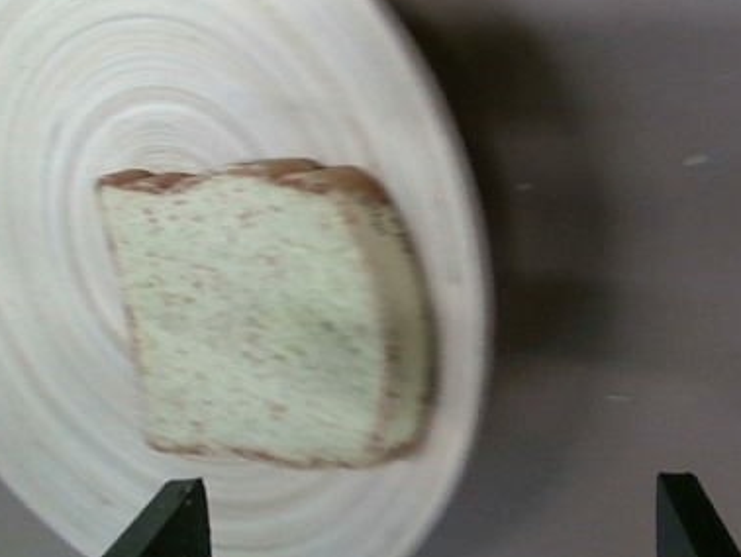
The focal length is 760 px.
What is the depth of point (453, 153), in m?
0.225
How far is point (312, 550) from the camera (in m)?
0.292
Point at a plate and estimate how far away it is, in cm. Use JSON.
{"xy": [28, 132], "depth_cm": 31.7}
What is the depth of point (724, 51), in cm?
22.3
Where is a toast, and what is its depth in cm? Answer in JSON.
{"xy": [263, 318], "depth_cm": 26.8}
